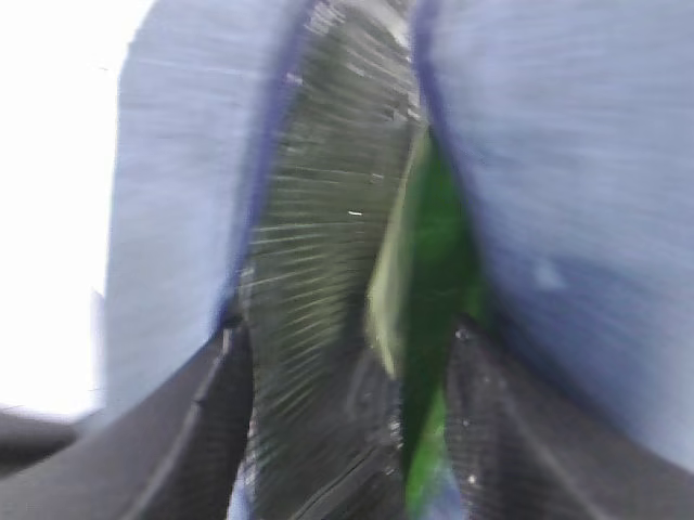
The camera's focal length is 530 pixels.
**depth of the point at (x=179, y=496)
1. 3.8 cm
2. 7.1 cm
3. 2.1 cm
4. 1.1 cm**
2

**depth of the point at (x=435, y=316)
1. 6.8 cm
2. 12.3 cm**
2

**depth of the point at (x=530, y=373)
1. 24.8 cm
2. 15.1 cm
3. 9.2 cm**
3

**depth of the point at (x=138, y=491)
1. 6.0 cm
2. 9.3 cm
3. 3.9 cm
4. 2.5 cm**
1

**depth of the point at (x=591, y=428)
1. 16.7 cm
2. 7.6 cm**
2

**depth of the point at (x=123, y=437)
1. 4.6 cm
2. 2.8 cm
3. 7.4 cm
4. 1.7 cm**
3

